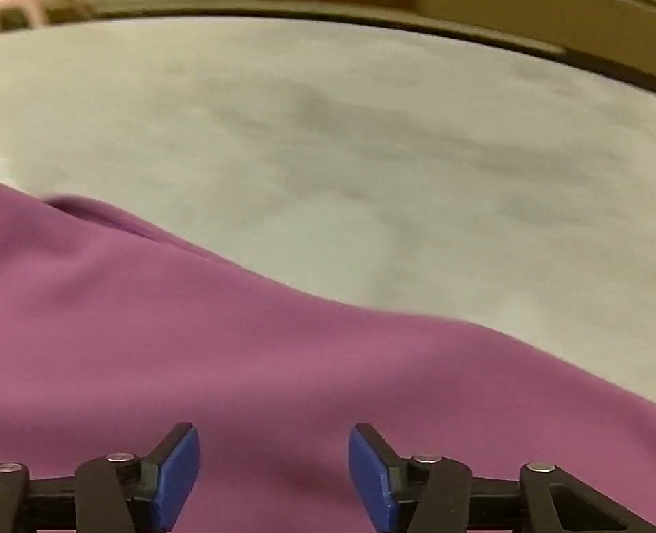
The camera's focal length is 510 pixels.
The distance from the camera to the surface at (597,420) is 0.20 m.
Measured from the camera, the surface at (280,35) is 0.51 m away.
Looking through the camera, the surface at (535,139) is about 0.38 m away.
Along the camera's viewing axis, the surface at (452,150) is 0.36 m out.
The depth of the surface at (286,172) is 0.34 m.
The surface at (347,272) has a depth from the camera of 0.28 m.
